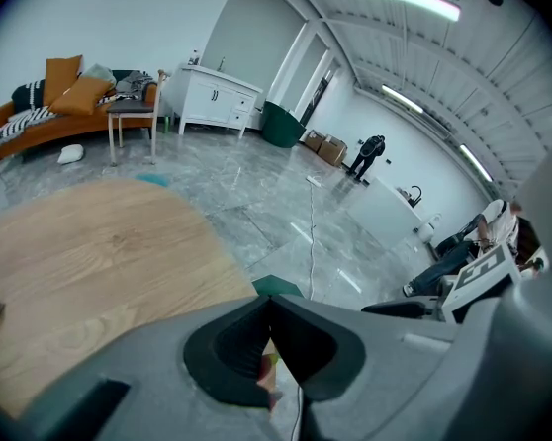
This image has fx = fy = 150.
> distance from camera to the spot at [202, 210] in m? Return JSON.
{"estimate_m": 0.83}
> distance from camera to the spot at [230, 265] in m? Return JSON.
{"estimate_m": 0.22}
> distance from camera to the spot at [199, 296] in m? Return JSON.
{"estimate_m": 0.16}
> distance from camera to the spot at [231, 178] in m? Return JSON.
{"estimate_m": 1.21}
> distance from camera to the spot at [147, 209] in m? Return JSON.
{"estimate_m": 0.21}
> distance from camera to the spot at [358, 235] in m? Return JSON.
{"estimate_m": 1.53}
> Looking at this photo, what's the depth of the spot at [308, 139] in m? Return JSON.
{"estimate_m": 3.97}
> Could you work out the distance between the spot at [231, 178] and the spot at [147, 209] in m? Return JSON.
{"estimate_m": 1.07}
